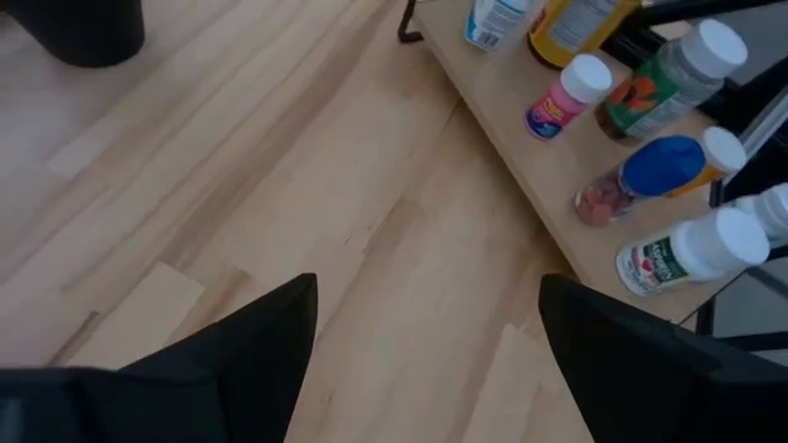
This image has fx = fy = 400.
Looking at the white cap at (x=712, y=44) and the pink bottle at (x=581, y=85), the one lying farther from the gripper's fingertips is the white cap.
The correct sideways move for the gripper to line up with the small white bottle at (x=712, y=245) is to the right.
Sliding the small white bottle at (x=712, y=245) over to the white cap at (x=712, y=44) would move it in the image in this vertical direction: up.
